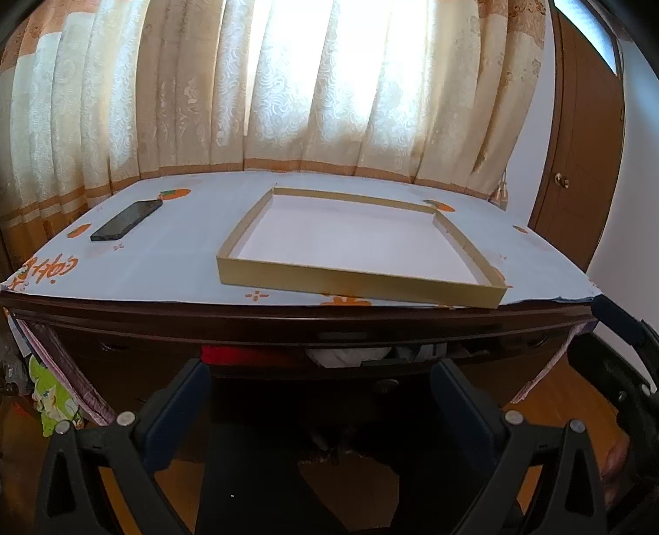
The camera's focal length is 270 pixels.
1. Please compare the spot at column 273, row 102 and the spot at column 381, row 148 and say which is nearer to the camera.
The spot at column 273, row 102.
2. Relative to the camera, is the spot at column 323, row 90 nearer than the spot at column 257, row 323? Answer yes or no.
No.
3. Which one is deeper in the image, the spot at column 448, row 201 or the spot at column 519, row 325?
The spot at column 448, row 201.
